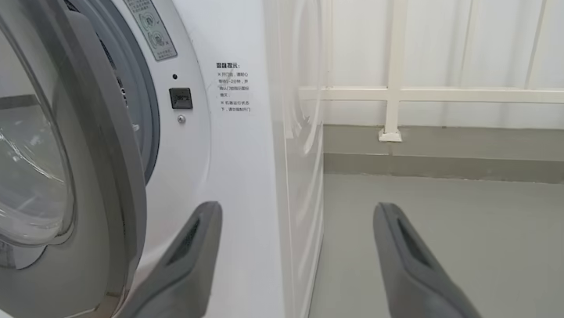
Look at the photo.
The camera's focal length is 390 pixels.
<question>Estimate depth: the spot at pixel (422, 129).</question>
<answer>145.5 cm</answer>
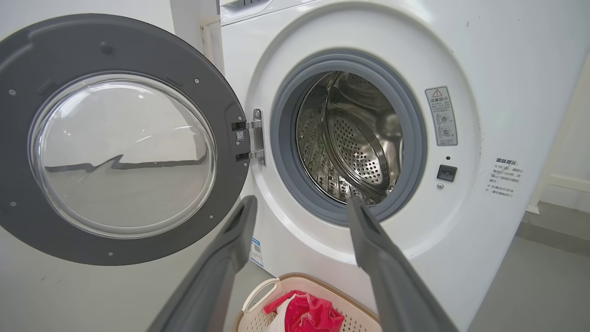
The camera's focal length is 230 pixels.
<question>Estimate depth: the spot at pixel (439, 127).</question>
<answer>32.2 cm</answer>
